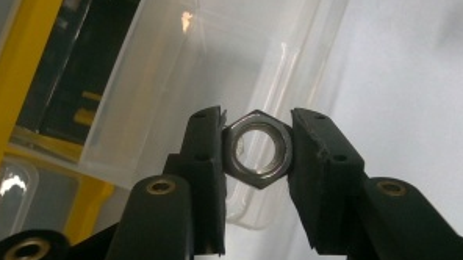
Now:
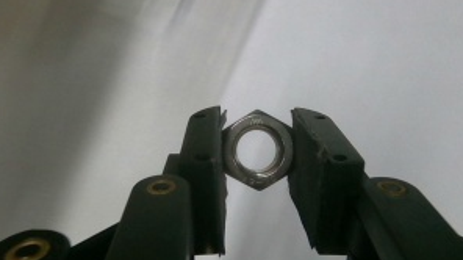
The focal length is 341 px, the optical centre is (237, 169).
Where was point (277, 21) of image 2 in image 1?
hidden
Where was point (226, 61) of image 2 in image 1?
[286, 237]
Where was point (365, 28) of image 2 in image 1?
hidden
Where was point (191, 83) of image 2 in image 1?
[261, 257]
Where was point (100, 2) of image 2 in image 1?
hidden
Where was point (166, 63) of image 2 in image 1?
[240, 243]
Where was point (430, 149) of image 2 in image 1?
out of view
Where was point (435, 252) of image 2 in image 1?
on the gripper
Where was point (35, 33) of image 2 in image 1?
hidden
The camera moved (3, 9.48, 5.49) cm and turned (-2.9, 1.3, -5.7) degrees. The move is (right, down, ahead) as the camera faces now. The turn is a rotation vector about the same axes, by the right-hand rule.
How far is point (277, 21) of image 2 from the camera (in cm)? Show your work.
Same point in image 1: hidden, so can't triangulate
Depth by eye ≈ 18.1 cm
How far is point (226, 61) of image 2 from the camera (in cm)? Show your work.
Same point in image 1: (286, 237)
Lens distortion: small
With the camera's turn undone = (286, 237) rotated by (2.9, -1.3, 5.7) degrees = (272, 223)
Disparity in y = 223 - 61 = 162 px
Pixels from centre = 223 - 169 = 54 px
Depth = (focal length × move down - pixels from centre × move ahead) / disparity = (341 × 9.48 - 54 × 5.49) / 162 = (3232.68 - 296.46) / 162 = 2936.22 / 162 = 18.1 cm
